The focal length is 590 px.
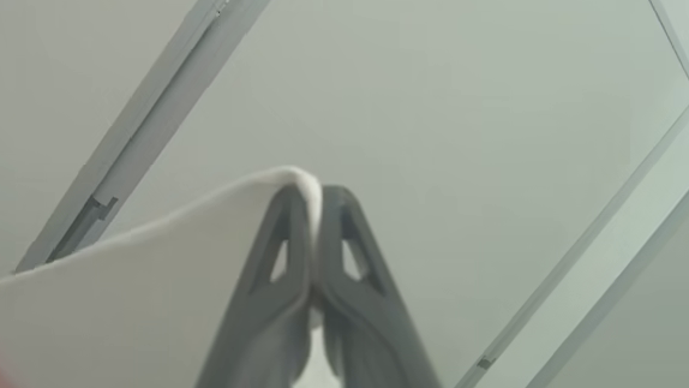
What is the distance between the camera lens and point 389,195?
3.075 ft

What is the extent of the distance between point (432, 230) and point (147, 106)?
1.815 feet

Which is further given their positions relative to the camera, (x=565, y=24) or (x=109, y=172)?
(x=565, y=24)

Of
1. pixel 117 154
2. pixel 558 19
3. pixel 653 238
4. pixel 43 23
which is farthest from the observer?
pixel 653 238

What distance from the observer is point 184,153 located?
71.8 centimetres

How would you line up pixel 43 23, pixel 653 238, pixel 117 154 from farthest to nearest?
pixel 653 238
pixel 117 154
pixel 43 23

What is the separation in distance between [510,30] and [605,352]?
667mm

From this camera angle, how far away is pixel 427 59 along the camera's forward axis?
0.835m

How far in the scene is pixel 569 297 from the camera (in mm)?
1265

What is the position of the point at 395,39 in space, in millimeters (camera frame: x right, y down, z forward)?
(67, -208, 787)

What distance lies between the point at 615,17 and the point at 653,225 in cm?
46.7

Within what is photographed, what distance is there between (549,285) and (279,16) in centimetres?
89.8

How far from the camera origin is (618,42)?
103.1cm

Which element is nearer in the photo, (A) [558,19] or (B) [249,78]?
(B) [249,78]

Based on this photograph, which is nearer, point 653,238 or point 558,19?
point 558,19

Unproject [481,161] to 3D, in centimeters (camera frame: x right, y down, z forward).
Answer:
(22.8, -5.5, 100.8)

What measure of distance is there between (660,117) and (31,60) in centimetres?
116.0

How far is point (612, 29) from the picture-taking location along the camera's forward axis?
39.64 inches

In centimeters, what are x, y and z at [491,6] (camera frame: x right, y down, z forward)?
(21.1, -27.0, 84.3)

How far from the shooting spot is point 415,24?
0.791m

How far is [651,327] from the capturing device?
1165mm

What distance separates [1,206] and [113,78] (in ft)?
0.597

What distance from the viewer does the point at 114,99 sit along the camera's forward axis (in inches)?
24.90
